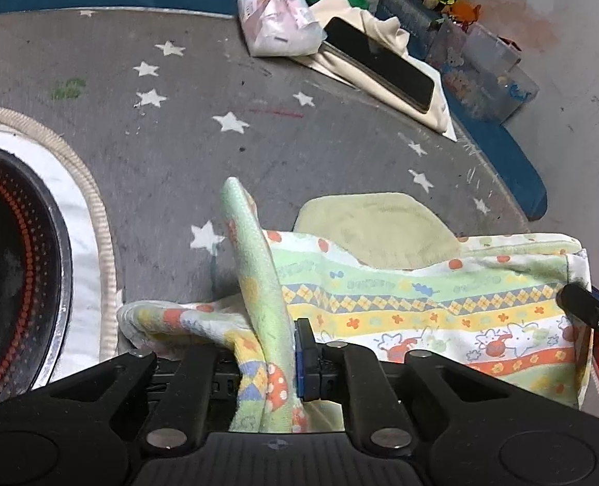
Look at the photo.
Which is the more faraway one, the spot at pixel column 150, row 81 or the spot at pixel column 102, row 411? The spot at pixel column 150, row 81.
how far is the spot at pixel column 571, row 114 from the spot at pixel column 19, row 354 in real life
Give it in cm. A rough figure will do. 173 cm.
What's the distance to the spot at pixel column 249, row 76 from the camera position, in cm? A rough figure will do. 37 cm.
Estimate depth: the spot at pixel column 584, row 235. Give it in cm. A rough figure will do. 124 cm.
